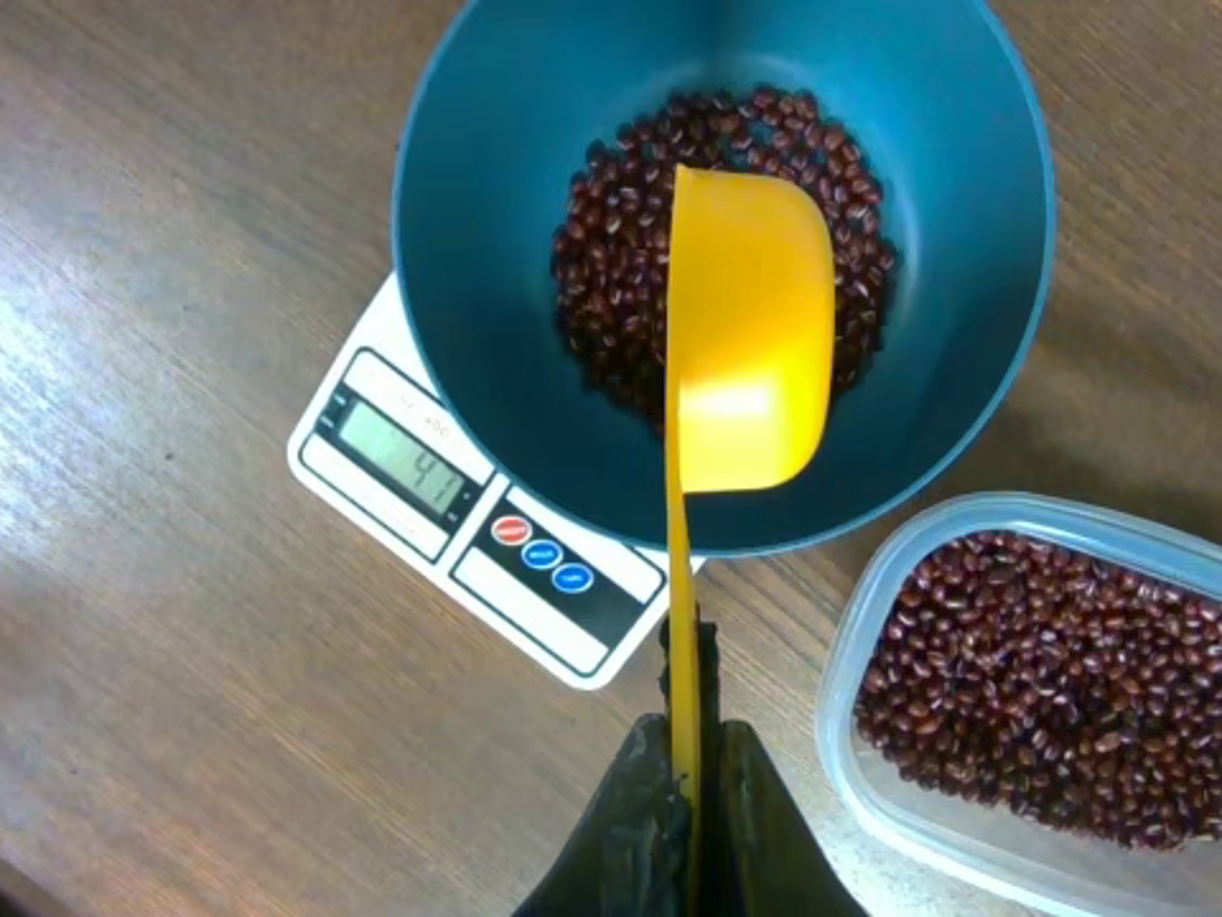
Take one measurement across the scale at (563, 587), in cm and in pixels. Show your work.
Actual span ≈ 15.5 cm
Edges: (332, 364), (622, 662)
Span in the image = √((622 − 332)² + (662 − 364)²) = 416 px
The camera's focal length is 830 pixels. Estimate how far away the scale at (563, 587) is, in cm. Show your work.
Distance = focal length × actual span / span in the image = 830 × 15.5 / 416 = 30.9 cm
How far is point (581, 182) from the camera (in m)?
0.268
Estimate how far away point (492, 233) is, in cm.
24.9
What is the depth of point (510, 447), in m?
0.228
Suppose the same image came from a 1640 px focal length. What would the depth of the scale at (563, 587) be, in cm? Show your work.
Distance = focal length × actual span / span in the image = 1640 × 15.5 / 416 = 61.1 cm
